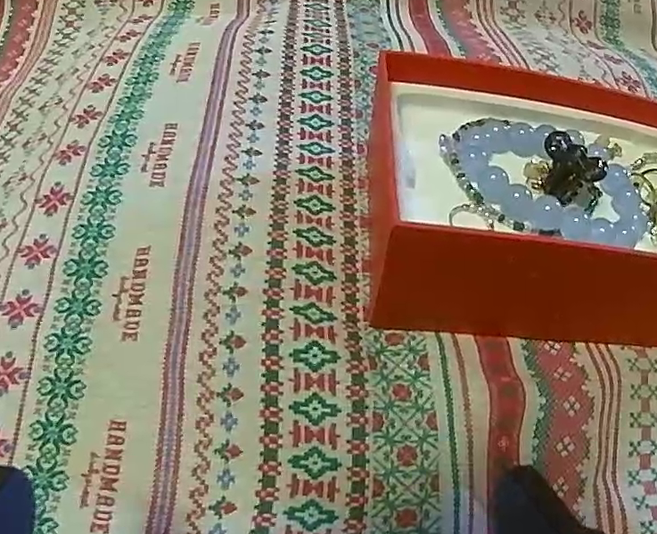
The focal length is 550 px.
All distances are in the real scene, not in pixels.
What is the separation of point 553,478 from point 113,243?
7.48 inches

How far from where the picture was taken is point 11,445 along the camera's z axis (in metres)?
0.162

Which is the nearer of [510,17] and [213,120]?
[213,120]

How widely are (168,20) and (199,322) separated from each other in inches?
8.96

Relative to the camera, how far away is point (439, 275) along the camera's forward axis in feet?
0.557

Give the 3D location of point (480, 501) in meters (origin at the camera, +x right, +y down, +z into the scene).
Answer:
(0.052, 0.075, 0.164)

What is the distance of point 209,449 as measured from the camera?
0.551ft

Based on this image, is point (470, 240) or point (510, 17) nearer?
point (470, 240)

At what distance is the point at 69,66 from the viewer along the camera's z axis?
0.959ft

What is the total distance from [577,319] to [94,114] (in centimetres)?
24.0

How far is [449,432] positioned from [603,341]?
7.7 cm

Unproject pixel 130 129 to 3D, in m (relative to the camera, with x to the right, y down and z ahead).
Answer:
(-0.092, -0.067, 0.243)

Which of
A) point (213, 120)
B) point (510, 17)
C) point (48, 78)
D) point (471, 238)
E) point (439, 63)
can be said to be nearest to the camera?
point (471, 238)

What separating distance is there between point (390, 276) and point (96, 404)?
109 millimetres

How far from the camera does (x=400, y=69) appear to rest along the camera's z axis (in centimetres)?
21.0

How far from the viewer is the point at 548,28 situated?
0.343 m

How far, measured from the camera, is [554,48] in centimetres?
31.1

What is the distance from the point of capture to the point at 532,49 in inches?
11.97

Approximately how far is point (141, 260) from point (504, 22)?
29.1 centimetres

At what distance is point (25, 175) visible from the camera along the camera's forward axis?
0.237 m

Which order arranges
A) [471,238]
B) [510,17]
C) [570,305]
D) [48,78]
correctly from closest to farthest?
1. [471,238]
2. [570,305]
3. [48,78]
4. [510,17]

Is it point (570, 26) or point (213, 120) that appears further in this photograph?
point (570, 26)

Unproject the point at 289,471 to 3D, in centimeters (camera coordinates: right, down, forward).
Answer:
(-1.2, 6.5, 16.6)
